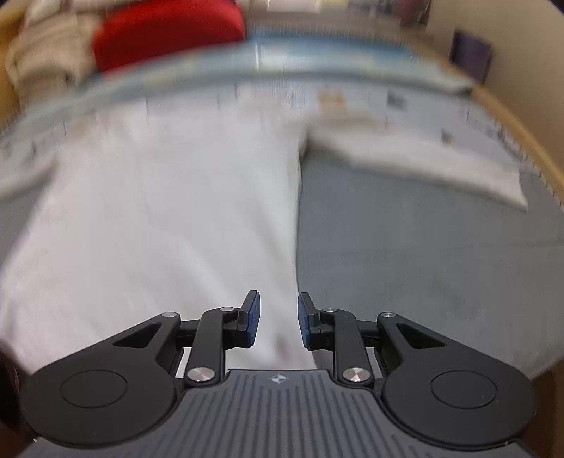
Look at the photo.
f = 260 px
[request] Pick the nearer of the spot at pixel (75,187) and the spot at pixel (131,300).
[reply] The spot at pixel (131,300)
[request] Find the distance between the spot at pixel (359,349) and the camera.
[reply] 69mm
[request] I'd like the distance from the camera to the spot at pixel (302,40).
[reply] 861mm
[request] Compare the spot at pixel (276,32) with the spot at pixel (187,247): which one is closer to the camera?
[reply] The spot at pixel (187,247)
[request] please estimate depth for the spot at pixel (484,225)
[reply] 301mm
